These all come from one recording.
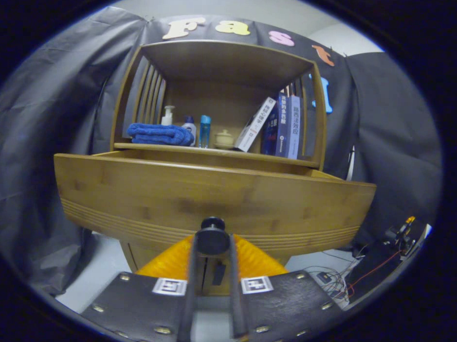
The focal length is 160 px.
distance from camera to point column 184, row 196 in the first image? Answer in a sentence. It's roughly 155 mm from the lens.
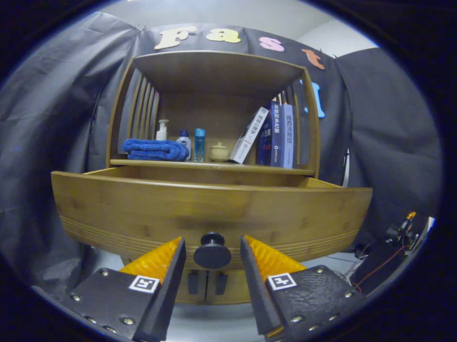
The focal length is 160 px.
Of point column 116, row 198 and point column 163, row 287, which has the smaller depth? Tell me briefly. Point column 163, row 287, I think.
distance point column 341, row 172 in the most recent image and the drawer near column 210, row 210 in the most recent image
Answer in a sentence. The distance is about 1092 mm.
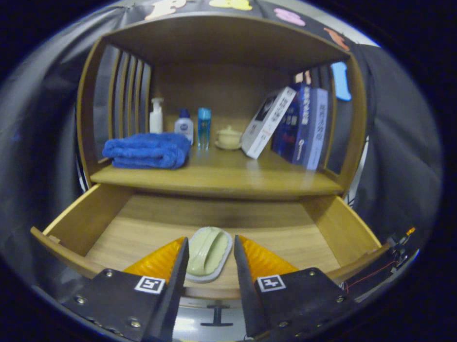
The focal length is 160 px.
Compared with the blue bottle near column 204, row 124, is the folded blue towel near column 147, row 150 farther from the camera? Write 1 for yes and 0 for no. 0
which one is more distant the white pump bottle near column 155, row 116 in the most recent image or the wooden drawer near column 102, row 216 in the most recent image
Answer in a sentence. The white pump bottle is the farther one.
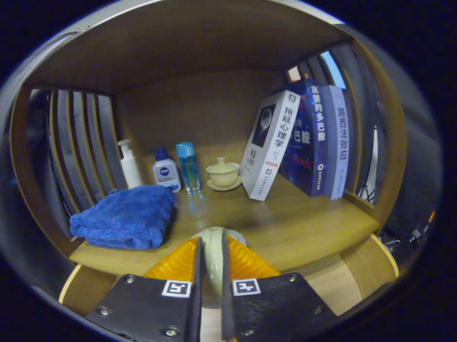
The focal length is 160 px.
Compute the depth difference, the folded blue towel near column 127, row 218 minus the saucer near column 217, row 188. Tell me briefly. Just about -185 mm.
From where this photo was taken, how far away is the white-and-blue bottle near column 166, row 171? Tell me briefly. About 374 mm.
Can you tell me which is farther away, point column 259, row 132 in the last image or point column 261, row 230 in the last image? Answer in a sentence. That's point column 259, row 132 in the last image.
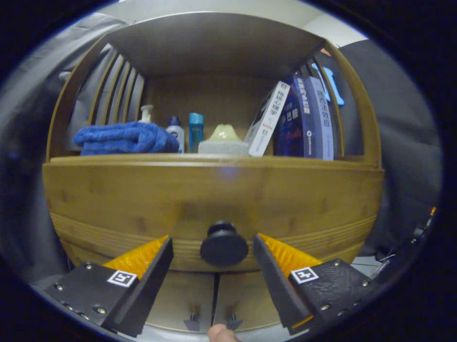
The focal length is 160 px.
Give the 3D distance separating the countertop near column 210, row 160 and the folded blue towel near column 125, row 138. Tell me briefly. Estimated: 148 mm.
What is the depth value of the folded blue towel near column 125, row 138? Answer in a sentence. Its depth is about 194 mm.
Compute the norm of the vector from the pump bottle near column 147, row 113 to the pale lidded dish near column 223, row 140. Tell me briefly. roughly 341 mm
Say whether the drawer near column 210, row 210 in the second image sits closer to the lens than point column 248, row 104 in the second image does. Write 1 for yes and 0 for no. 1
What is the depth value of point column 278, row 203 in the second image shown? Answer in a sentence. It's roughly 173 mm from the lens.
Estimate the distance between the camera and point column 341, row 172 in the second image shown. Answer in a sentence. The camera is 902 mm from point column 341, row 172 in the second image shown.
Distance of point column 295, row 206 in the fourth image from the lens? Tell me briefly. Estimated at 275 mm.
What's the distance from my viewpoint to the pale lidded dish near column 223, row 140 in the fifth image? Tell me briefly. Depth: 214 mm.
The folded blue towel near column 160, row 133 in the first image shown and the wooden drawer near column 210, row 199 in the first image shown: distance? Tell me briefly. Straight line: 307 mm.
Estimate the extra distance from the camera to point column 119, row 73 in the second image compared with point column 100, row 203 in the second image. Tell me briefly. Looks like 447 mm.
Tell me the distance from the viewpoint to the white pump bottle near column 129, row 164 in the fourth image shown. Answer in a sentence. The camera is 353 mm from the white pump bottle near column 129, row 164 in the fourth image shown.
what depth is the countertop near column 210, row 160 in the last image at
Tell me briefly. Close to 148 mm.
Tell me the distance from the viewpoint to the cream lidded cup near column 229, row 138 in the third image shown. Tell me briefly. Looks like 476 mm.
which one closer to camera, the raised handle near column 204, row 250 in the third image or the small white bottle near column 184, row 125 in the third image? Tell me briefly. Closer: the raised handle
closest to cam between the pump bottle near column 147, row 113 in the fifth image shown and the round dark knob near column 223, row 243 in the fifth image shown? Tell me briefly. The round dark knob, it seems.
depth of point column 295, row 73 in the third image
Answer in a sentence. I'd say 459 mm.
